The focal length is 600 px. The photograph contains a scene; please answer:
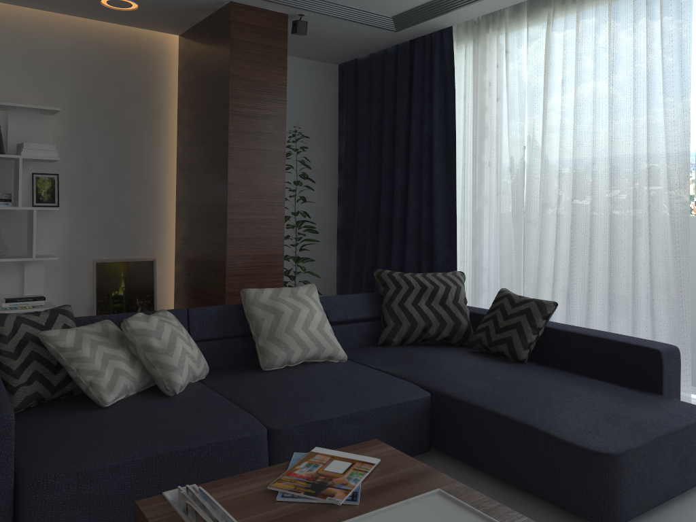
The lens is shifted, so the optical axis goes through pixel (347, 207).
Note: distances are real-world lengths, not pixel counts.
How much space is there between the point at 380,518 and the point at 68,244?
12.8 ft

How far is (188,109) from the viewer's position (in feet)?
15.7

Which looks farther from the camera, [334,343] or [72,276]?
[72,276]

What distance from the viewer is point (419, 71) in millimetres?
4980

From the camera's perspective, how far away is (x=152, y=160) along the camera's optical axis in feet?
16.4

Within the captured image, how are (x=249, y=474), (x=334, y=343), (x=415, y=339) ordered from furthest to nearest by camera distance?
(x=415, y=339) > (x=334, y=343) > (x=249, y=474)

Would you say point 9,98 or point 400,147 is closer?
point 9,98

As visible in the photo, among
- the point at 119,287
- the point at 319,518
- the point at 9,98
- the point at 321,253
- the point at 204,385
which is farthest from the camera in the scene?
the point at 321,253

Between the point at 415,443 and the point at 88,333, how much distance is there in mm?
1480

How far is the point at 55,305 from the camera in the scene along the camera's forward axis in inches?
181

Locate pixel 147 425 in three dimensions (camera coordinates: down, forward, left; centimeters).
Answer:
(79, 218, 73)

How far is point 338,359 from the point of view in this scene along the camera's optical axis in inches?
123

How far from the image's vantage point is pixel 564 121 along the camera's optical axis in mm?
3922

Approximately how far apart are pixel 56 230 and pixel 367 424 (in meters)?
3.21

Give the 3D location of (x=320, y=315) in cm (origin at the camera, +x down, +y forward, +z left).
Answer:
(57, 321, 15)

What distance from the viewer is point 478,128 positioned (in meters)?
4.51

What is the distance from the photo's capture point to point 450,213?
4690 mm

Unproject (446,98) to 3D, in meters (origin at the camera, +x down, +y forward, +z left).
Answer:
(-0.86, 4.74, -0.77)

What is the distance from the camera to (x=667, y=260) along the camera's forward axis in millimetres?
3389

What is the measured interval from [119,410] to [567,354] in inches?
86.2

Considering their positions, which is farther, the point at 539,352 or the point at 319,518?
the point at 539,352

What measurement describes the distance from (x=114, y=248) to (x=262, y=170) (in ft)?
4.92

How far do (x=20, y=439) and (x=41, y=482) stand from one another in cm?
33
